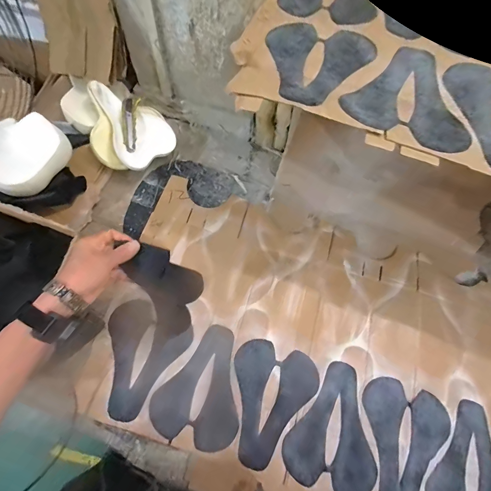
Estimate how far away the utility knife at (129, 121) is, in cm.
69.7
